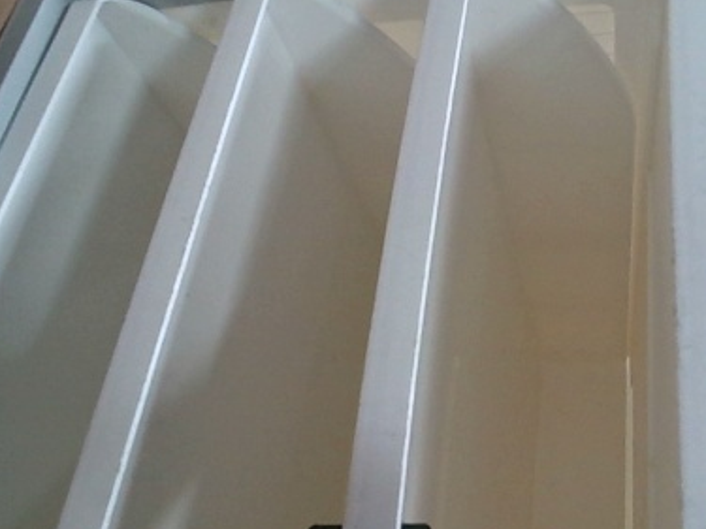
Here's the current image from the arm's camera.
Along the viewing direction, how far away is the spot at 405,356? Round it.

About 6 in.

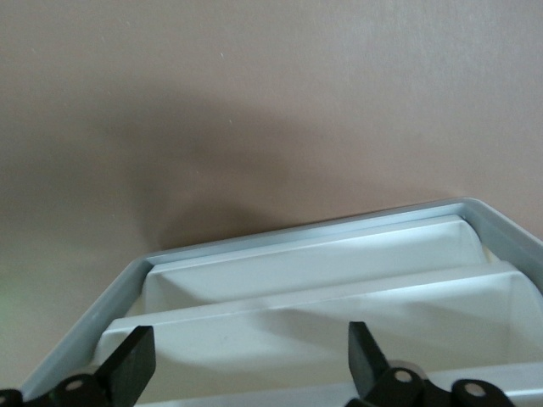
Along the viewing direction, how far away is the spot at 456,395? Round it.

About 4 in.

